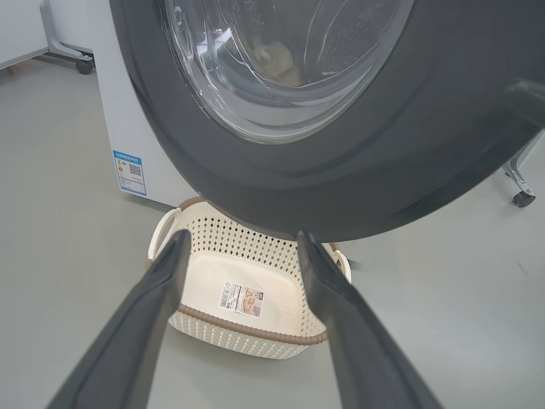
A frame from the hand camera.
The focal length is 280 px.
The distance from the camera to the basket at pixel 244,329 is 13 inches.
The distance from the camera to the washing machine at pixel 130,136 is 19 inches.
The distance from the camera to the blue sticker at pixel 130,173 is 21 inches.
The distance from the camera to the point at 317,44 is 14 inches.
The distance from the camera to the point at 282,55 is 15 inches.
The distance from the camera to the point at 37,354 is 14 inches.
